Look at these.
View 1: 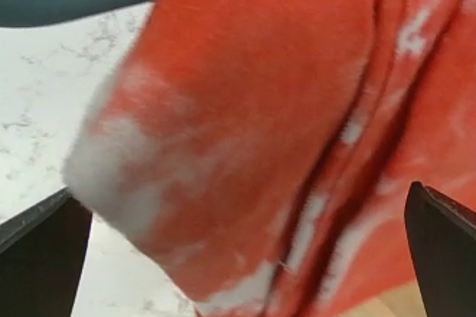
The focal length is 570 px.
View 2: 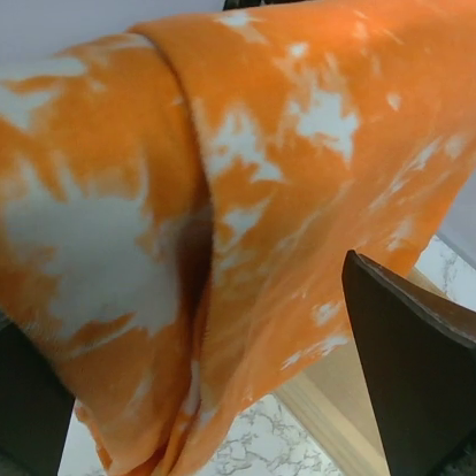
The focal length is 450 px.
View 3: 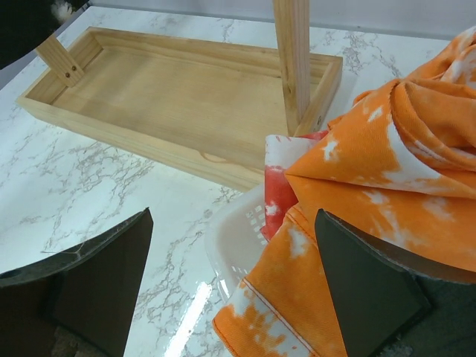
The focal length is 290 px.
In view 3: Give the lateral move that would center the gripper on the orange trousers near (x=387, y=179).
Roughly 0.092 m right for the orange trousers near (x=387, y=179).
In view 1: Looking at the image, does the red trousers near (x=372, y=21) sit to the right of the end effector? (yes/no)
Yes
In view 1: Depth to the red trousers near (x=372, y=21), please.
Approximately 0.114 m.
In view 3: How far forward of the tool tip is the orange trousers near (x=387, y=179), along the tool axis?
About 0.031 m.
